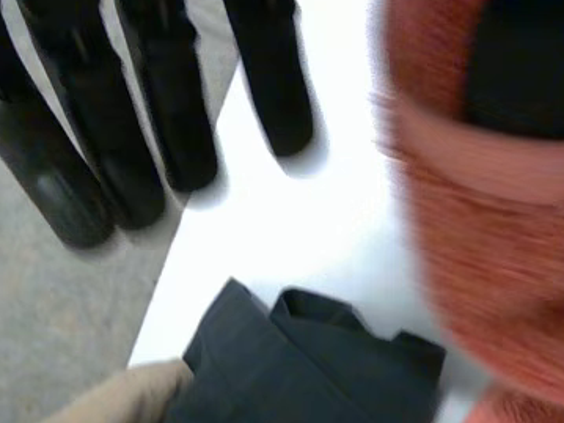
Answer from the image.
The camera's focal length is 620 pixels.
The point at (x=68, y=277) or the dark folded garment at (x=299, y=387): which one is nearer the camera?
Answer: The dark folded garment at (x=299, y=387)
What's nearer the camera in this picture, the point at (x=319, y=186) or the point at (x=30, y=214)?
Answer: The point at (x=319, y=186)
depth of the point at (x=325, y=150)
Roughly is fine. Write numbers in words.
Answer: Three hundred fifty-three millimetres
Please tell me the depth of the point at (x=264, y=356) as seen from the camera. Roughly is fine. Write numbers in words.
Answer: Two hundred forty-eight millimetres
